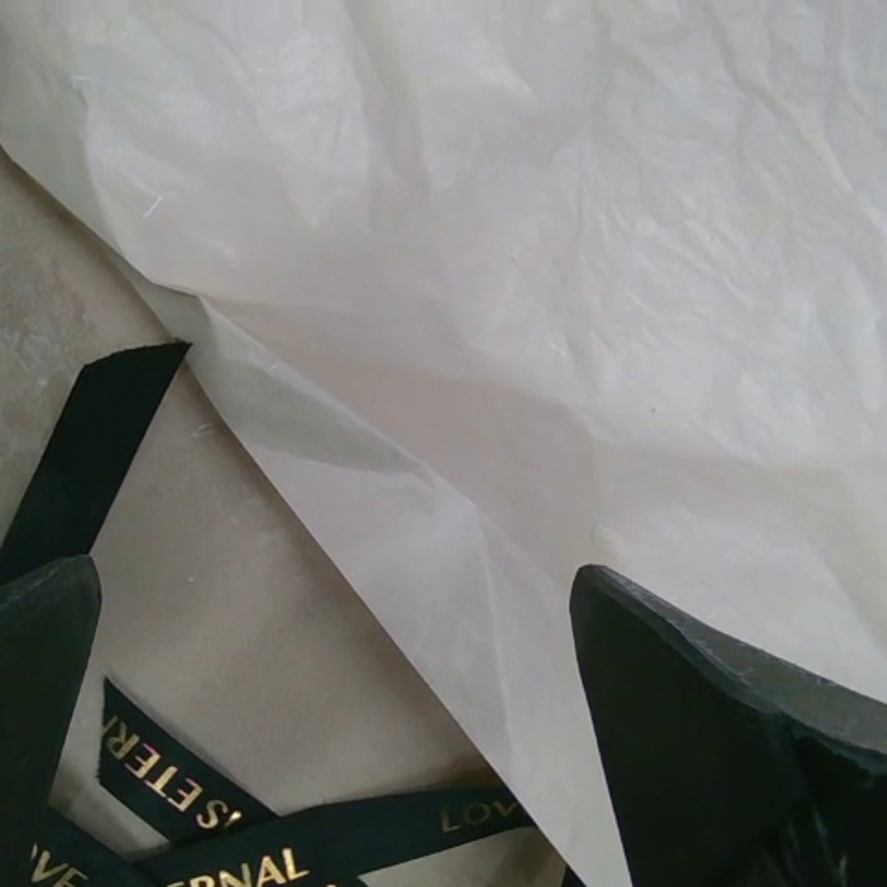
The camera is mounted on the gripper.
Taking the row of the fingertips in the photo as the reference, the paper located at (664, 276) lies above it.
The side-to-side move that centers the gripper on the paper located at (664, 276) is 11.9 centimetres right.
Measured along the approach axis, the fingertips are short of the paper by 17.1 centimetres.
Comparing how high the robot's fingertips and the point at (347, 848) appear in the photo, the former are higher.
